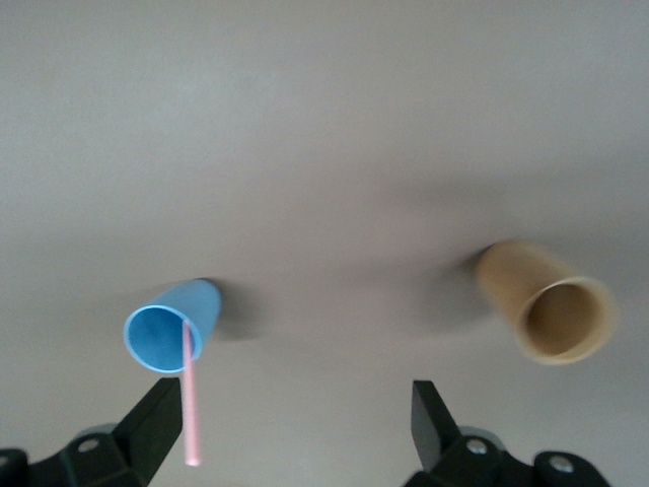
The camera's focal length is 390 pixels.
Input: Does the tan cup seen at column 560, row 311 appear on the left or right relative to the tool tip?
Output: Right
Input: What is the distance between the camera and the blue cup seen at column 154, row 327?
Output: 17.1in
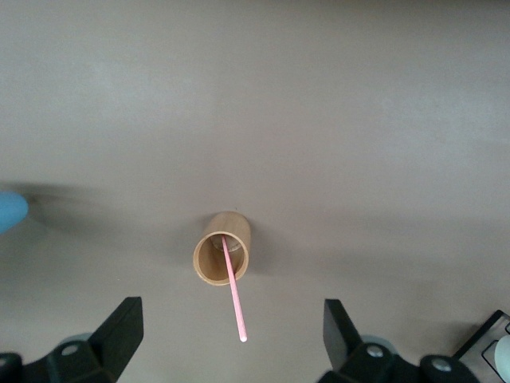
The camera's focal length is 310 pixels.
Input: Does the pale-pink chopstick appear on the left or right relative to the tool tip?
Output: Left
Input: What is the distance between the camera and the pale-pink chopstick?
Output: 15.5in
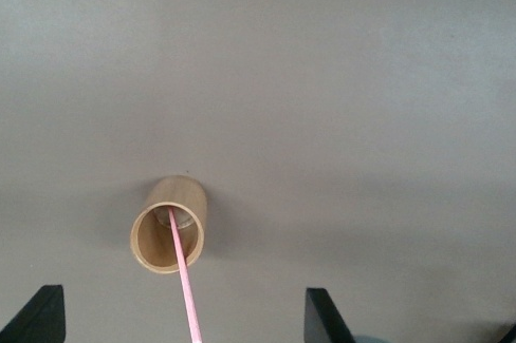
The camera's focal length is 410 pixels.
Input: Does the tan cup appear on the left or right relative to the tool tip?
Output: Left
Input: What is the distance between the camera and the tan cup?
Output: 18.8in
